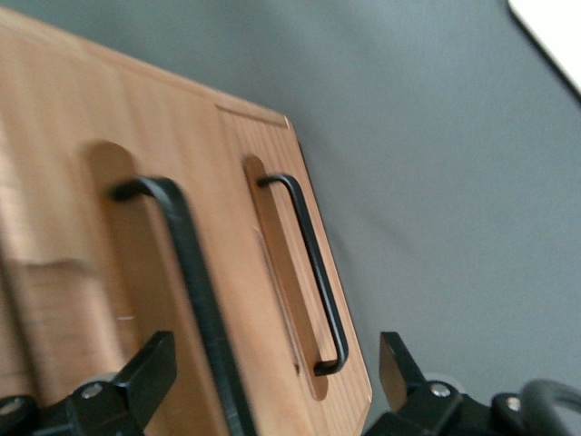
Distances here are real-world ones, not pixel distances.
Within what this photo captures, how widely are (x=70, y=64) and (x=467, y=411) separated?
22.2cm

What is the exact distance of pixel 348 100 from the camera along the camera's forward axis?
0.383 meters

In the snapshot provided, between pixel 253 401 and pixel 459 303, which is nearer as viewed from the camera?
pixel 253 401

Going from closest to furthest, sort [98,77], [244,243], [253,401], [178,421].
[178,421], [98,77], [253,401], [244,243]

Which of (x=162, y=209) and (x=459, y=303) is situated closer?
(x=162, y=209)

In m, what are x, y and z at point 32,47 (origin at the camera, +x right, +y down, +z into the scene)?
(-0.122, -0.079, 0.161)

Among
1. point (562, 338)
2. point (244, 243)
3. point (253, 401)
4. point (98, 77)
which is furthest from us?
point (562, 338)

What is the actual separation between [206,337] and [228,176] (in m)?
0.136

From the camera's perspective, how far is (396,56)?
358 millimetres

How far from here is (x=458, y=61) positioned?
0.337m

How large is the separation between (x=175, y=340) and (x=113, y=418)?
0.076 meters

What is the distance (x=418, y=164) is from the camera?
0.363 metres

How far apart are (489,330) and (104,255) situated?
0.360 m

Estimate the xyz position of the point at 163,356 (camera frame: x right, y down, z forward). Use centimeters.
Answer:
(-5.0, 5.2, 13.2)

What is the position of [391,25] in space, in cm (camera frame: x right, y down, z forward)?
(10.0, -19.8, 35.6)

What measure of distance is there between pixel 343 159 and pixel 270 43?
164 mm

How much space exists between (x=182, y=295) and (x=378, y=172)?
27.5 centimetres

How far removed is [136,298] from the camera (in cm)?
16.6

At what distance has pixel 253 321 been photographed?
0.785ft

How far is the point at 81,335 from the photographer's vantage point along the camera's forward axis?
14.3 cm

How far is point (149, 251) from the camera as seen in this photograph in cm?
16.5

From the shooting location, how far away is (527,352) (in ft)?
1.127

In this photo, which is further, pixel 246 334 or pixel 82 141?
pixel 246 334
